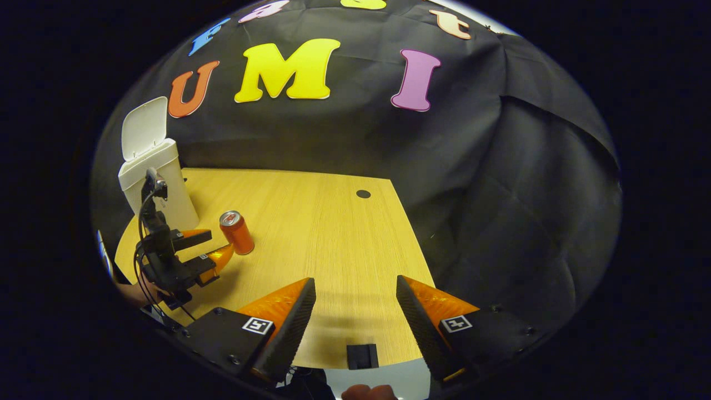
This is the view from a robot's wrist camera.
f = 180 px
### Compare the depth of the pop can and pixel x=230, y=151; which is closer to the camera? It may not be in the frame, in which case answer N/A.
the pop can

